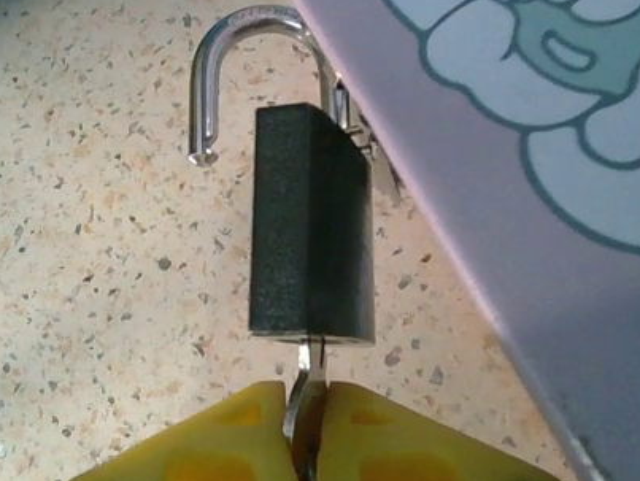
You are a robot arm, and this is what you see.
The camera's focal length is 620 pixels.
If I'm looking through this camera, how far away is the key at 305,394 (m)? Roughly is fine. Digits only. 0.08
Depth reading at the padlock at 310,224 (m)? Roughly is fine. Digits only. 0.08
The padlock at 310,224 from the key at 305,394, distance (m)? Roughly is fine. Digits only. 0.02
